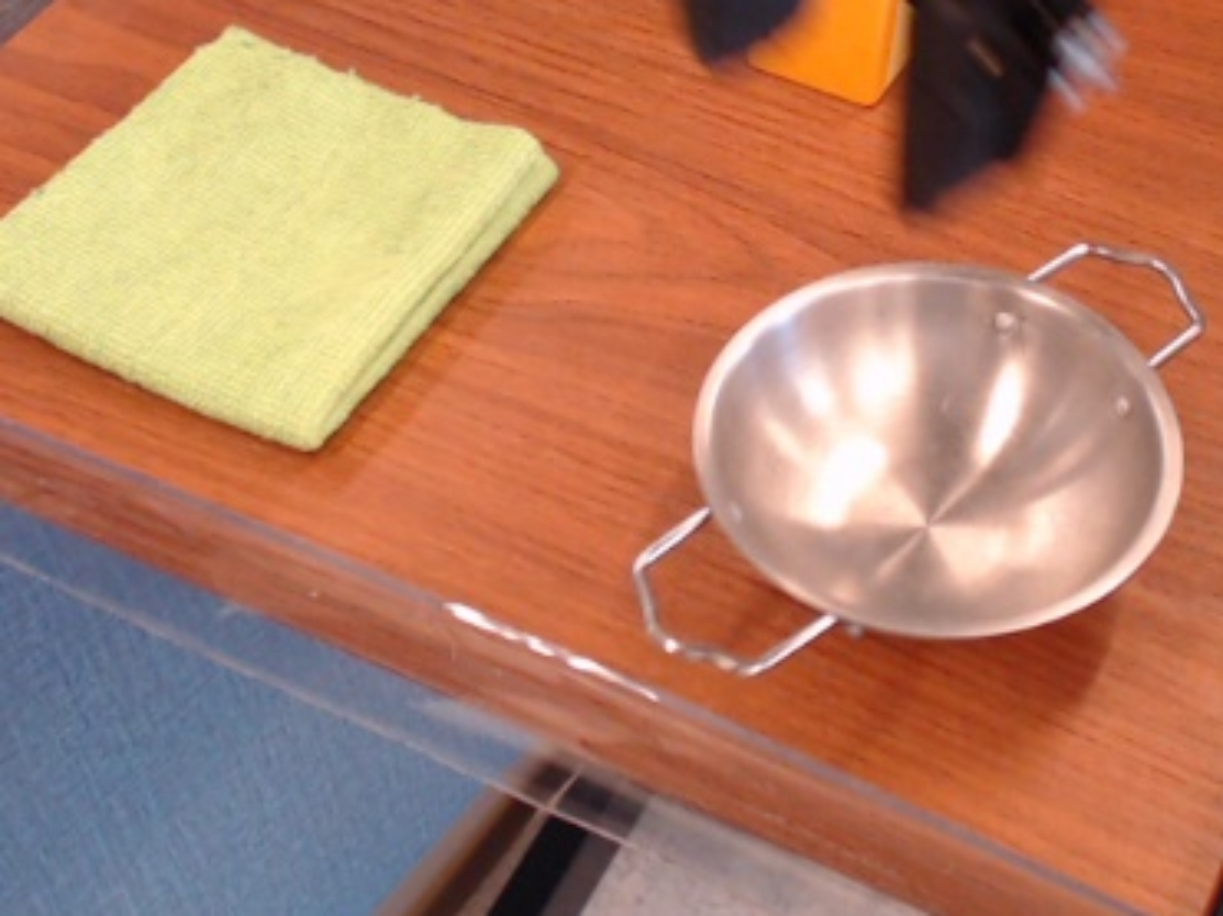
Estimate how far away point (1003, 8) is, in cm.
29.6
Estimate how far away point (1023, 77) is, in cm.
30.9
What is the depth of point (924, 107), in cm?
31.4
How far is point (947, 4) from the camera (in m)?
0.299
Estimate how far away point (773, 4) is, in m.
0.365
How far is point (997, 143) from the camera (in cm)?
33.2
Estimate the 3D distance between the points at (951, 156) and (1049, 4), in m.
0.029
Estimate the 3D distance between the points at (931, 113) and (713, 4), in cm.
5.9
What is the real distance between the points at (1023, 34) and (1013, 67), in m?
0.007
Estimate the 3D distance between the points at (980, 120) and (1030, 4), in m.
0.020
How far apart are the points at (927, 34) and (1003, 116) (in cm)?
3.0
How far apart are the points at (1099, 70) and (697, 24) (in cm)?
8.8
